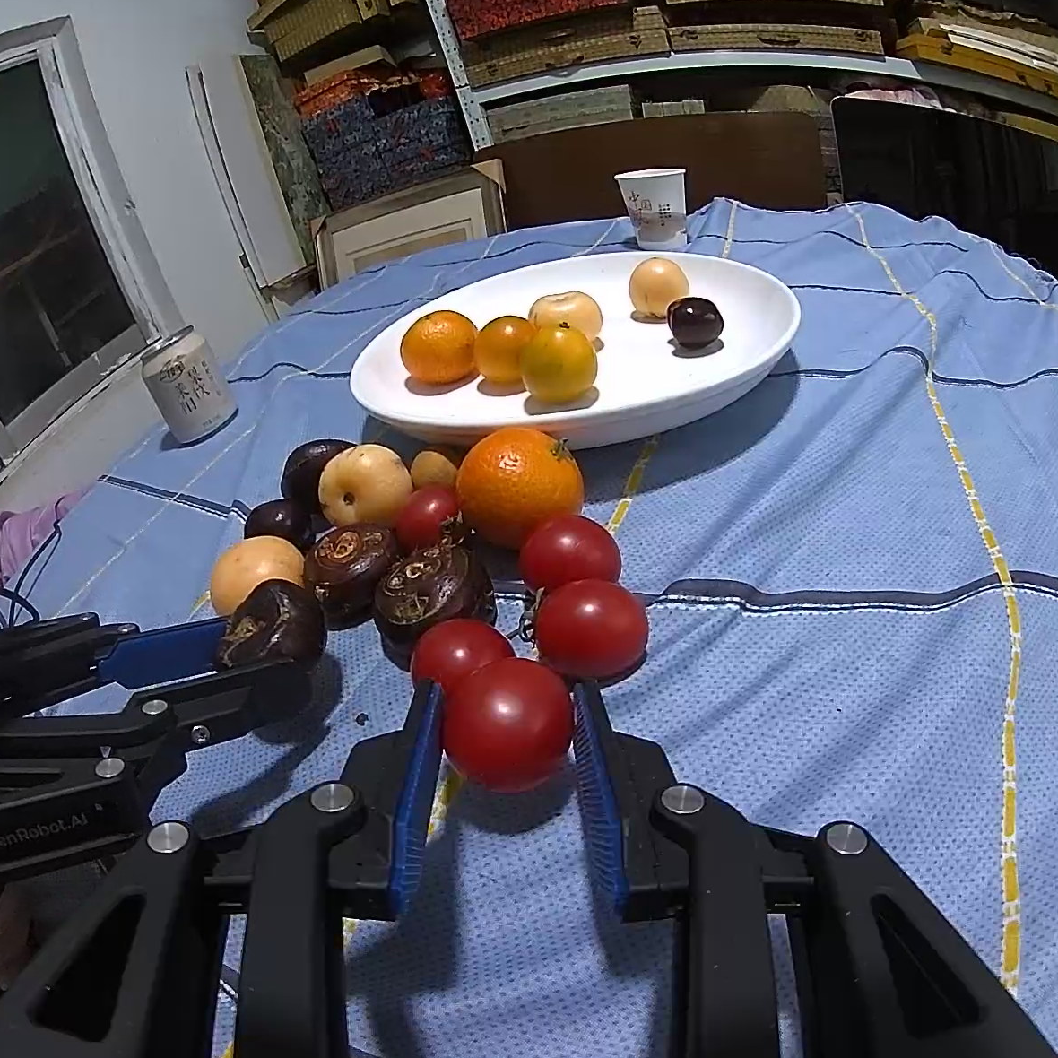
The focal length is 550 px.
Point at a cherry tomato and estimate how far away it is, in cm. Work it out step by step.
Position in the image: (593, 630)
Edge pixels: (535, 628), (647, 628)
Apparent size = 647 - 535 = 112 px
Actual size ≈ 3.1 cm
Depth = focal length × actual size / apparent size = 550 × 3.1 / 112 = 15.2 cm
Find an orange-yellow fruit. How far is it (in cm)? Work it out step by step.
Position in the image: (517, 476)
Edge pixels: (463, 514), (569, 453)
Apparent size = √((569 - 463)² + (514 - 453)²) = 122 px
Actual size ≈ 4.2 cm
Depth = focal length × actual size / apparent size = 550 × 4.2 / 122 = 18.9 cm
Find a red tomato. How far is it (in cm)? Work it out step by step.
Position in the image: (507, 719)
Edge pixels: (498, 790), (518, 658)
Apparent size = √((518 - 498)² + (790 - 658)²) = 134 px
Actual size ≈ 2.9 cm
Depth = focal length × actual size / apparent size = 550 × 2.9 / 134 = 11.9 cm
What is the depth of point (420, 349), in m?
0.29
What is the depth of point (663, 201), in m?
0.45
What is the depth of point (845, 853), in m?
0.06
